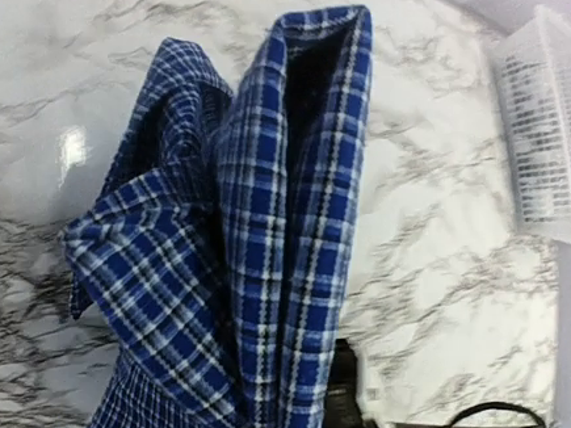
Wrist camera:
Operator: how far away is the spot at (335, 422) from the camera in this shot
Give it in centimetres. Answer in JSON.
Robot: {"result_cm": 22.1}
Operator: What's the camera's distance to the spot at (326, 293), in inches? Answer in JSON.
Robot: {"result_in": 2.9}
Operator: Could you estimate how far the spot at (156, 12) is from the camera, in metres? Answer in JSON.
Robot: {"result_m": 0.303}
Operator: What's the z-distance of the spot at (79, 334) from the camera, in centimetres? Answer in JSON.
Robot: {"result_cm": 25.6}
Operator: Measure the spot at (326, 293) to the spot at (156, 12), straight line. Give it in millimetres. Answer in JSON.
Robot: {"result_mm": 302}
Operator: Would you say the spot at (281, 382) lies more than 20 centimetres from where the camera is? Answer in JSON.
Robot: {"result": false}
